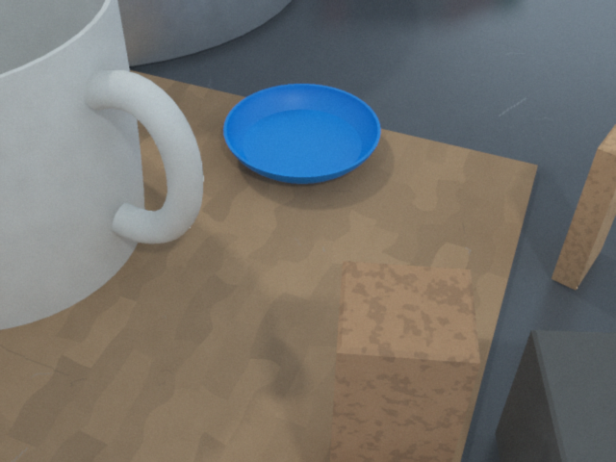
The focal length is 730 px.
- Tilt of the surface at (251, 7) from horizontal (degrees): 90
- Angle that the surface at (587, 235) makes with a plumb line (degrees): 0
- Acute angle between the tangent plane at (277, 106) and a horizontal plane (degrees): 44
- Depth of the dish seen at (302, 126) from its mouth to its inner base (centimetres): 0.8
